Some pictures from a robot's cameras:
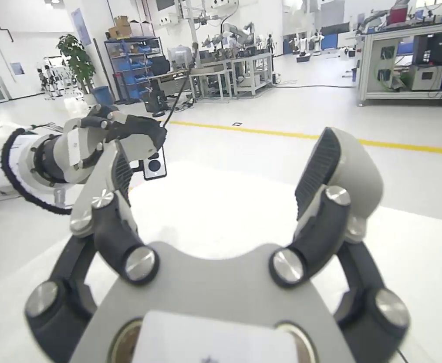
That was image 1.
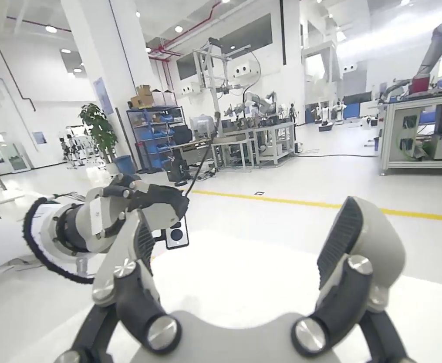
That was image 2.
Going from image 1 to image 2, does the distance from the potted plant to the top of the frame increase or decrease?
increase
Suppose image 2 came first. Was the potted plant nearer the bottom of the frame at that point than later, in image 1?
yes
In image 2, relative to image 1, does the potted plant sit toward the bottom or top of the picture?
bottom
